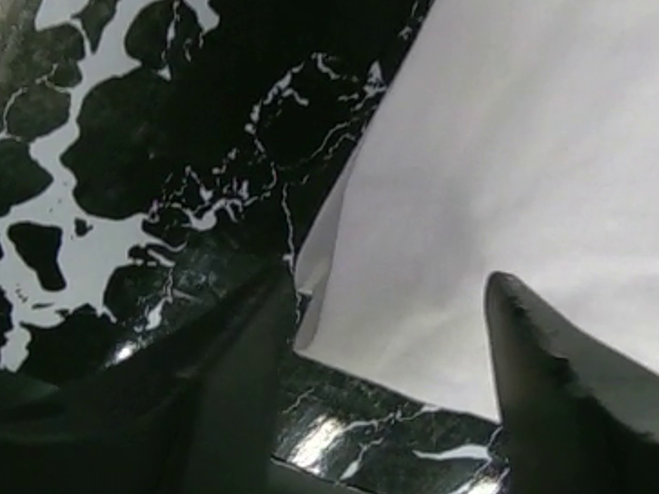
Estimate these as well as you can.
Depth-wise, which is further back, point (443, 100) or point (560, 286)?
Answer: point (560, 286)
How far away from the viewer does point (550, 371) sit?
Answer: roughly 9.2 centimeters
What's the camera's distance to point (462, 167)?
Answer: roughly 15.3 centimeters
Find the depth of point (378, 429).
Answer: roughly 19.2 centimeters
